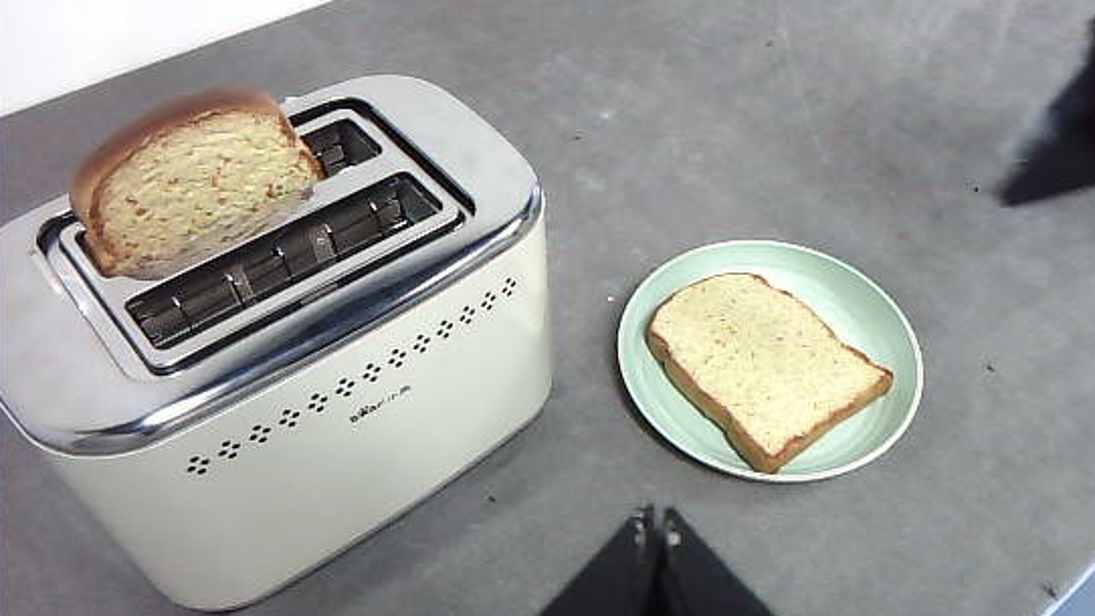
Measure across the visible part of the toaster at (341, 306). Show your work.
Real size ≈ 23.4 cm
Edge pixels: (46, 454), (543, 206)
Apparent size = √((543 - 46)² + (454 - 206)²) = 555 px
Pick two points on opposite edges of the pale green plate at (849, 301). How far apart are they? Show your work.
Real size ≈ 20.1 cm
Edge pixels: (621, 361), (920, 361)
Apparent size = 920 - 621 = 299 px
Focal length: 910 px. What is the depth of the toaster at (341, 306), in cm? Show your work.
Depth = focal length × real size / apparent size = 910 × 23.4 / 555 = 38.4 cm
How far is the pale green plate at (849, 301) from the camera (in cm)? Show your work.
Depth = focal length × real size / apparent size = 910 × 20.1 / 299 = 61.2 cm
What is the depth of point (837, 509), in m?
0.555
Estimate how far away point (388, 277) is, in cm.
41.1
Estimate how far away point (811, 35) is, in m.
0.866
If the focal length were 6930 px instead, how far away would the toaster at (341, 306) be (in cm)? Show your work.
Depth = focal length × real size / apparent size = 6930 × 23.4 / 555 = 292.2 cm
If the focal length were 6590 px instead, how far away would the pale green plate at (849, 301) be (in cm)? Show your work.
Depth = focal length × real size / apparent size = 6590 × 20.1 / 299 = 443.0 cm
